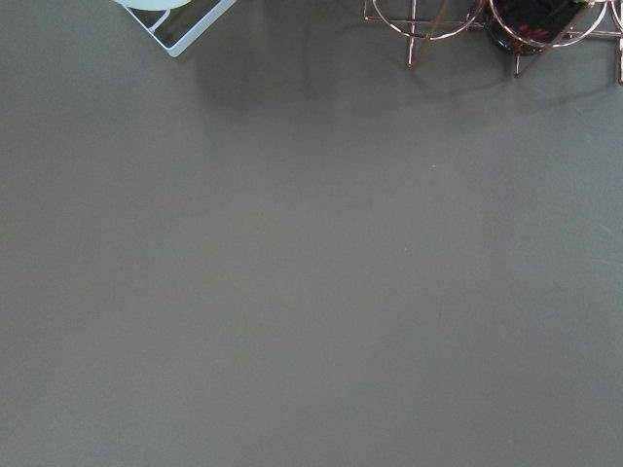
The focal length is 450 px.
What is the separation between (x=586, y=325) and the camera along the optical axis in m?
0.372

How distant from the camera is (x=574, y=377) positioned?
1.213ft

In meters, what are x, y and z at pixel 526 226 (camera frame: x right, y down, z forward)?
(0.179, -0.008, 0.378)

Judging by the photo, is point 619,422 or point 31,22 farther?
point 31,22

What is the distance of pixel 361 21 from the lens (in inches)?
15.50

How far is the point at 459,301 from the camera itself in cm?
37.6

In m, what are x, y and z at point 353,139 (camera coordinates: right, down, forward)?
(0.036, -0.083, 0.387)

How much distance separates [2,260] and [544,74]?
0.493 m

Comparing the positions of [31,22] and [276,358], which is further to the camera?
[31,22]

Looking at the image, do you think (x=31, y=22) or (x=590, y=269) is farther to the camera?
(x=31, y=22)

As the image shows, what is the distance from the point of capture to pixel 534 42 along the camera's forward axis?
0.335 m

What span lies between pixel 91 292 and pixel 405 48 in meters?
0.341

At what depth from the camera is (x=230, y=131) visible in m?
0.391

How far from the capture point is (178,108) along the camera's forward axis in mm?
394

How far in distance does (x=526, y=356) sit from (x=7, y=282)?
44.3 centimetres

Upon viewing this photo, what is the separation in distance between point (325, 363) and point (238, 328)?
0.256ft

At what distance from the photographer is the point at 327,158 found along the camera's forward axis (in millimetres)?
387

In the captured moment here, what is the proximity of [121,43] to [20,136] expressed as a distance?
0.396ft

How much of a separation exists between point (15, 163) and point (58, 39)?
0.117 meters

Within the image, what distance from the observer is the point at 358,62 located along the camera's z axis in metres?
0.391

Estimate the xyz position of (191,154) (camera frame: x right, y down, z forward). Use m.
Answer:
(-0.104, -0.071, 0.391)
